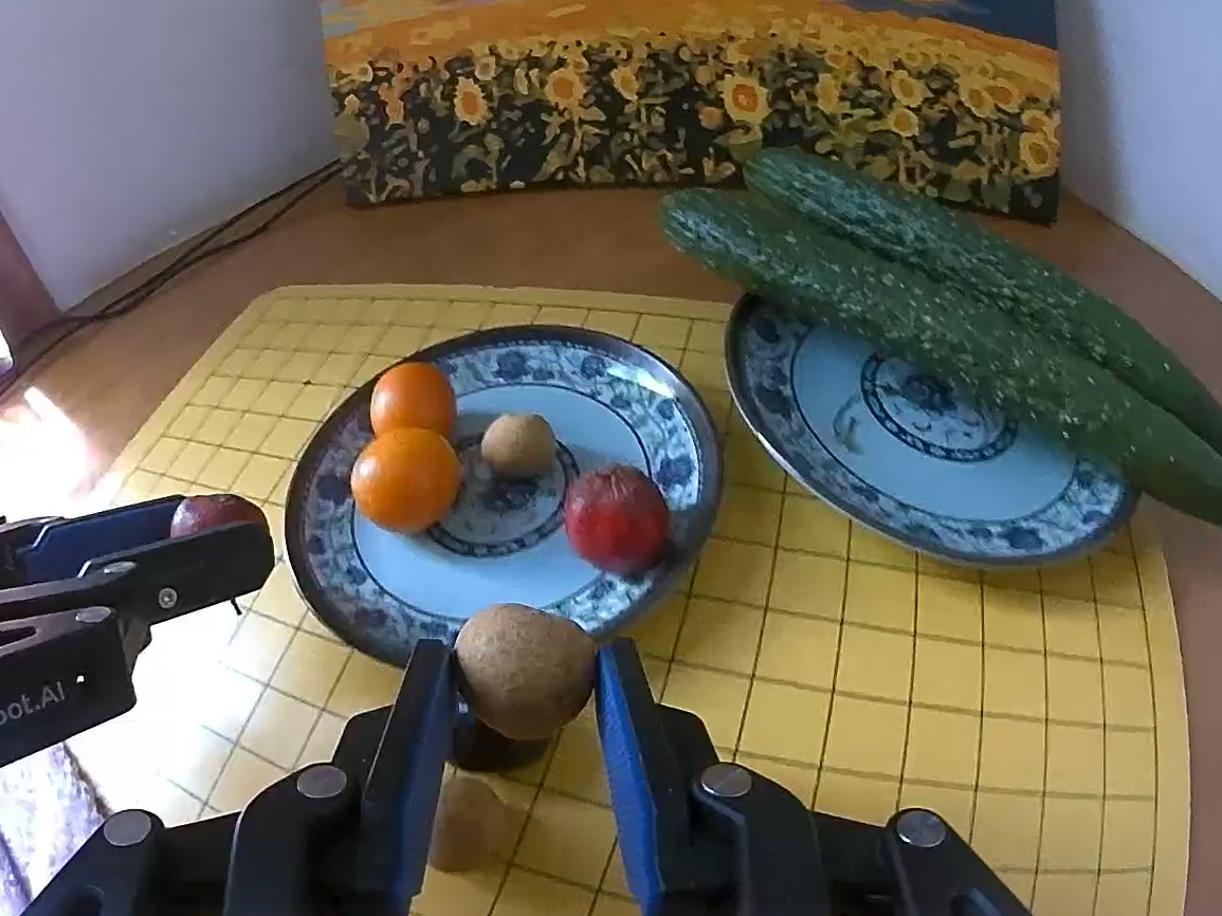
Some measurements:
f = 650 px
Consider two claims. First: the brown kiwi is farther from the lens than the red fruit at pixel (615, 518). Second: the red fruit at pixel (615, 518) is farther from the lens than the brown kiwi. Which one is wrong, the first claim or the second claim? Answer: the first claim
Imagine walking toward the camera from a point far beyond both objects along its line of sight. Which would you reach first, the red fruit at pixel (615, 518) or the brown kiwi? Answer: the red fruit
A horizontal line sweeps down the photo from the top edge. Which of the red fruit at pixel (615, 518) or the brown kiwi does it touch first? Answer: the red fruit
